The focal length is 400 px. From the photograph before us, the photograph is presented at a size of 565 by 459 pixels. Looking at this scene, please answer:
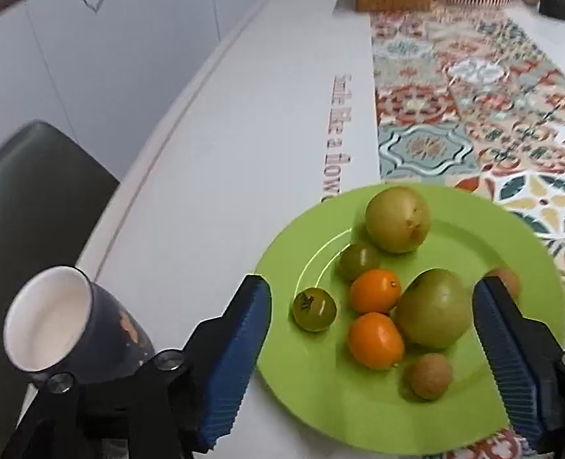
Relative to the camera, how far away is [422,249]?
11.65 inches

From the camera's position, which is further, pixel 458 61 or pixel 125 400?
pixel 458 61

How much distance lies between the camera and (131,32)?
1.14 metres

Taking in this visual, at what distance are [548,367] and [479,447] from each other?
0.16m

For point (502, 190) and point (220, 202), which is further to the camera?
point (220, 202)

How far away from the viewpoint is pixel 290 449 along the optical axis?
0.22m

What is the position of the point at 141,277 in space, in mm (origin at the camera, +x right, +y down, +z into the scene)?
(-128, 45, 344)

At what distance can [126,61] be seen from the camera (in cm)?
114.0

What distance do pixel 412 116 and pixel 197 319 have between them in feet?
1.06

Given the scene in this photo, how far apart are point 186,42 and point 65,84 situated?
2.431 ft

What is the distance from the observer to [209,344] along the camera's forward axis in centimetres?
9.9

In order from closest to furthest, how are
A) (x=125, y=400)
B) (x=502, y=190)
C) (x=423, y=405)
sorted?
(x=125, y=400), (x=423, y=405), (x=502, y=190)

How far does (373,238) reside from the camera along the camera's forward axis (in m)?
0.28

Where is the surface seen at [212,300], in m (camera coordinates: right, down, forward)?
(-0.056, 0.057, 0.313)

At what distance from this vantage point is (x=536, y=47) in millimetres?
524

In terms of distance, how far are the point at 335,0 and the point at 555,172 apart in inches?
28.31

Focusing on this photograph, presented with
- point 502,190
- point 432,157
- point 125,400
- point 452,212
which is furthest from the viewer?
point 432,157

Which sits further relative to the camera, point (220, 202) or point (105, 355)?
point (220, 202)

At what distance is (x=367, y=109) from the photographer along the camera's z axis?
459mm

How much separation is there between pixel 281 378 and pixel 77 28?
1079 millimetres

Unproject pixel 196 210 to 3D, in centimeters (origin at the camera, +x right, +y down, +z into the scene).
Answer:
(-8.5, -1.7, 39.1)

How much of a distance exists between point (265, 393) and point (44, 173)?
347mm

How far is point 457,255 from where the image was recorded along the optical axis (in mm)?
285
